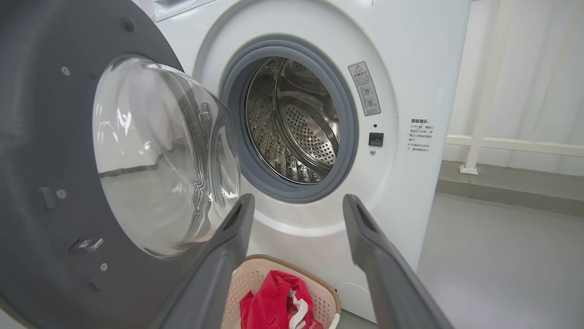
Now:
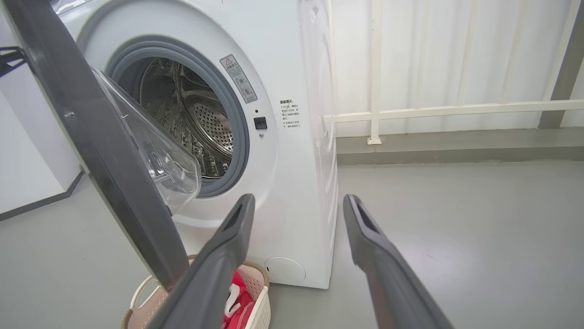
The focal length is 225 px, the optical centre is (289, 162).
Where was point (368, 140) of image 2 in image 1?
[462, 168]
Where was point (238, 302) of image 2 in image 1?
[304, 320]
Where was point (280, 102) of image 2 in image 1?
[411, 121]
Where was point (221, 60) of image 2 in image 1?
[349, 66]
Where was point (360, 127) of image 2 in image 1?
[453, 151]
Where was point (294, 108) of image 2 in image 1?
[428, 129]
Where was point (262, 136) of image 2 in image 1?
[373, 154]
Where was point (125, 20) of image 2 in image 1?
[258, 17]
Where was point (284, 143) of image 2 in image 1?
[402, 166]
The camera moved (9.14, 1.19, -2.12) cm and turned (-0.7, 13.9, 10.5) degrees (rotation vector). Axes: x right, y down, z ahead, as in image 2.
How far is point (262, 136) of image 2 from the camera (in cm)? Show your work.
In image 1: (373, 154)
Lens distortion: small
With the camera's turn undone = (373, 154) rotated by (0.7, -13.9, -10.5) degrees = (312, 142)
Parallax in x = 312 - 262 = 50 px
Pixels from centre = 312 - 289 = 23 px
Depth = (focal length · move right - pixels from centre · move ahead) / parallax = (225 · 9.14 - 23 · (-2.12)) / 50 = (2056.5 - (-48.76)) / 50 = 2105.26 / 50 = 42.1 cm
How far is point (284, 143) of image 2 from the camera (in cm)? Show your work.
In image 1: (402, 166)
Lens distortion: small
With the camera's turn undone = (402, 166) rotated by (0.7, -13.9, -10.5) degrees = (339, 149)
Parallax in x = 339 - 284 = 55 px
Pixels from centre = 339 - 289 = 50 px
Depth = (focal length · move right - pixels from centre · move ahead) / parallax = (225 · 9.14 - 50 · (-2.12)) / 55 = (2056.5 - (-106)) / 55 = 2162.5 / 55 = 39.3 cm
